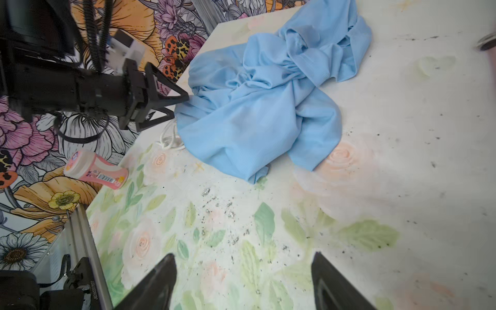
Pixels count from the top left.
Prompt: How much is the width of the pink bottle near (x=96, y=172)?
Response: roughly 5.5 cm

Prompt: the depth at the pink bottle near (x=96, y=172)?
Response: roughly 39.7 cm

